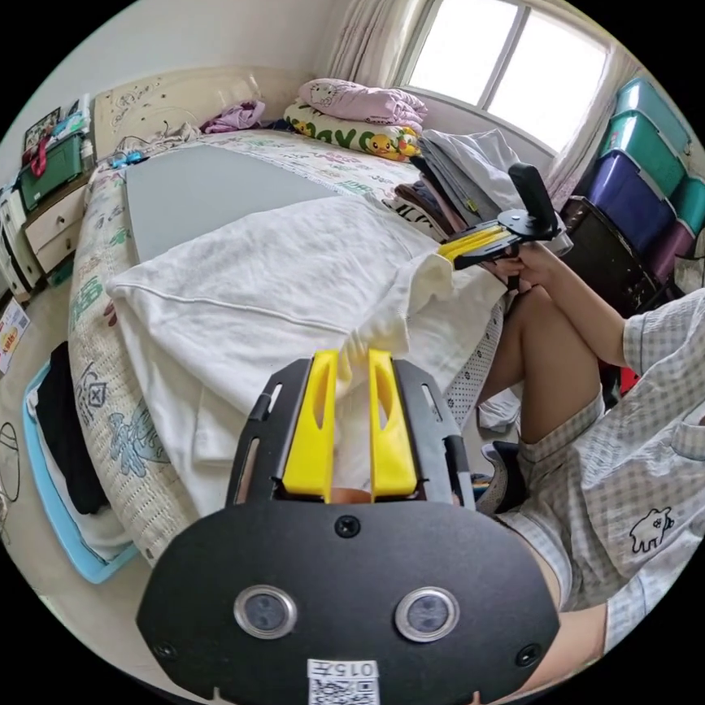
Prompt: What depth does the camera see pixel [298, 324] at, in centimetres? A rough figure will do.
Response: 23 centimetres

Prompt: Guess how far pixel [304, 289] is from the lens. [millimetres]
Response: 255 millimetres

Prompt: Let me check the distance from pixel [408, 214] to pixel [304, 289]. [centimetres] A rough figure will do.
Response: 42 centimetres

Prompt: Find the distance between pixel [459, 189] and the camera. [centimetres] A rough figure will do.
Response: 40 centimetres

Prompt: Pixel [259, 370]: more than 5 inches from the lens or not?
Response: yep

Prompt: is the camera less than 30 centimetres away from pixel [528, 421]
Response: nope

